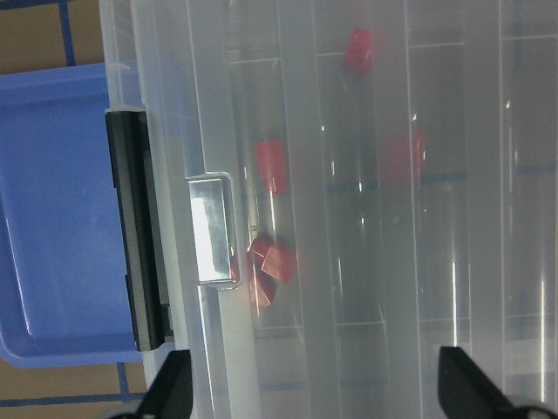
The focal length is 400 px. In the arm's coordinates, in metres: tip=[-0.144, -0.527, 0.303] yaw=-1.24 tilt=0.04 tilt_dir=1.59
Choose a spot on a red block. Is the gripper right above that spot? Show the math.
Red block: at (270, 153)
Where the gripper would land: (305, 235)
Error right in the image ≈ -0.037 m
Error up in the image ≈ 0.093 m
Image right, in the arm's axes = (cos(yaw), sin(yaw)) = (cos(-1.24), sin(-1.24)) = (0.325, -0.946)
Image up, in the arm's axes = (-sin(yaw), cos(yaw)) = (0.946, 0.325)
Move = error right × image right + error up × image up = -0.037 × (0.325, -0.946) + 0.093 × (0.946, 0.325) = (0.076, 0.065) m
Goal = tip + move = (-0.144, -0.527) + (0.076, 0.065) = (-0.068, -0.462) m
Distance to move = √(0.076² + 0.065²) = 0.100 m
Lined up (within 0.02 m)? 0.100 ≥ 0.02, so no
